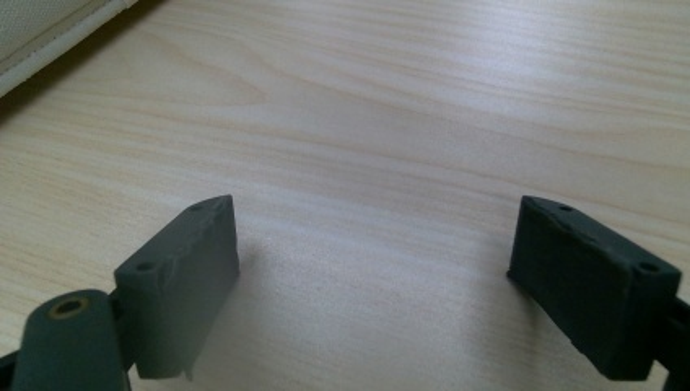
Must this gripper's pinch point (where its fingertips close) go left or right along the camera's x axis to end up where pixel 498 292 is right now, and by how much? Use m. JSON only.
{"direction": "right", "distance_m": 0.037}

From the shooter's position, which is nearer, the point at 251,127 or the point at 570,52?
the point at 251,127

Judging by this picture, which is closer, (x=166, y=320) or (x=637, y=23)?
(x=166, y=320)

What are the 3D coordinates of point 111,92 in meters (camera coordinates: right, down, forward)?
(-0.091, -0.041, 0.137)

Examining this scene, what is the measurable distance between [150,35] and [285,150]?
88 millimetres

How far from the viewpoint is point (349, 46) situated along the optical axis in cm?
15.1

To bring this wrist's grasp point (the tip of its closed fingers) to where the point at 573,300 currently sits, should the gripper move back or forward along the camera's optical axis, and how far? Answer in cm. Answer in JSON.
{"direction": "back", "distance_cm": 4.0}

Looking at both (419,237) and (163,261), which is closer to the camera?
(163,261)

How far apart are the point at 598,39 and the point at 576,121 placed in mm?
51

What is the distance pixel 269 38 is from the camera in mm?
153

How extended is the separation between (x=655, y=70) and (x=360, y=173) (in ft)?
0.438

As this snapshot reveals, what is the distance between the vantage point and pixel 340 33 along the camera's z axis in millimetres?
155

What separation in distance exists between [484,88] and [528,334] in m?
0.092

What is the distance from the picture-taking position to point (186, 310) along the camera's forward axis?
6.8 cm

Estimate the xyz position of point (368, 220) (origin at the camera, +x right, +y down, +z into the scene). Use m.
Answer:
(0.008, 0.008, 0.114)

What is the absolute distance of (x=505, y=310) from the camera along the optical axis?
10.1 centimetres

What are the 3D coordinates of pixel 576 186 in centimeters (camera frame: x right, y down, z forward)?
(8.0, -0.3, 12.1)

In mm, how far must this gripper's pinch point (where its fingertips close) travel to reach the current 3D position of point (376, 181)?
16

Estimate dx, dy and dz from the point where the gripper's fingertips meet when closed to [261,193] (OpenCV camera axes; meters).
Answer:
(-0.036, -0.009, 0.005)

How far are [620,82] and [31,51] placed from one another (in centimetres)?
22.9

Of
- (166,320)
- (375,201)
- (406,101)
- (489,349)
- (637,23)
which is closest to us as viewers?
(166,320)

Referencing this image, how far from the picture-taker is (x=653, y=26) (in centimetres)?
15.9

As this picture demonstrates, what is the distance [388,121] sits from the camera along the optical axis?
13.3cm

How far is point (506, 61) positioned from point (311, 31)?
8.5cm

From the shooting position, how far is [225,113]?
133 mm

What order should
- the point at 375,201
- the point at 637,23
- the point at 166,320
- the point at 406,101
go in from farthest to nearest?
1. the point at 637,23
2. the point at 406,101
3. the point at 375,201
4. the point at 166,320

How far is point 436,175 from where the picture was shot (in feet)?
0.400
